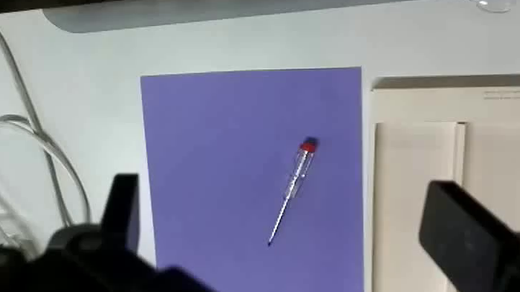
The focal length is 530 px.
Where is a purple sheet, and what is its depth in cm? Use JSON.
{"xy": [231, 121], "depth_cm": 63.0}
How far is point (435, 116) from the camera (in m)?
0.547
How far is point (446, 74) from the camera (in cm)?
55.5
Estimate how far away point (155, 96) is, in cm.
65.0
